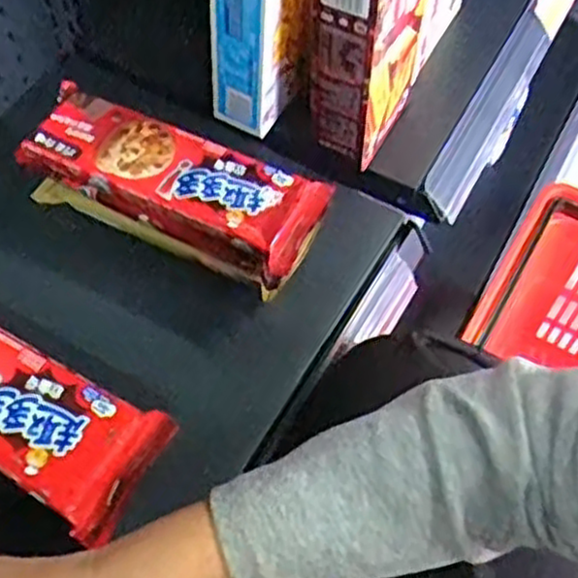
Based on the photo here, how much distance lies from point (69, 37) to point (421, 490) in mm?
507

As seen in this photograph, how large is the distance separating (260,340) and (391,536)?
22.0cm

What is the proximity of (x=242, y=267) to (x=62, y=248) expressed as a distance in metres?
0.15

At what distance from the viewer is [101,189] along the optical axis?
533 mm

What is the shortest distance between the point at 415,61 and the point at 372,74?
0.348ft

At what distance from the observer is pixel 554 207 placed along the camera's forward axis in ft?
2.75

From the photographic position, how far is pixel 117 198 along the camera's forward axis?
537 mm

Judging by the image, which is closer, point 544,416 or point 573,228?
point 544,416

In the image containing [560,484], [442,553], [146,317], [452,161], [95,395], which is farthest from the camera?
[452,161]

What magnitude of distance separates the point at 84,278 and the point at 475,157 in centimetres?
62.4

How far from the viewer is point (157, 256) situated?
0.57 m

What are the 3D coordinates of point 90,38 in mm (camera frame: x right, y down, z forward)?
(-178, -225, 681)

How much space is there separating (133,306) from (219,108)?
7.21 inches

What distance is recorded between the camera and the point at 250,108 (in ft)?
2.00

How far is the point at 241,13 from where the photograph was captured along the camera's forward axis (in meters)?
0.53

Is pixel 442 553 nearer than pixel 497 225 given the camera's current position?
Yes

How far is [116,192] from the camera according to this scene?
1.729ft

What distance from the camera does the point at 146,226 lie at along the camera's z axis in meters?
0.56

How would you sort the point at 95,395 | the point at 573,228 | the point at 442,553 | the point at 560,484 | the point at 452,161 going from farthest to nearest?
the point at 452,161 → the point at 573,228 → the point at 95,395 → the point at 442,553 → the point at 560,484

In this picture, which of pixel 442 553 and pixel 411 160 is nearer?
pixel 442 553

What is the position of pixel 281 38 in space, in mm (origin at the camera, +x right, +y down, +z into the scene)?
(-5, -181, 553)

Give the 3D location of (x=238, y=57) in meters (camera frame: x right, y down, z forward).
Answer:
(-0.038, -0.172, 0.570)

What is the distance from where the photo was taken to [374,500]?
377 millimetres
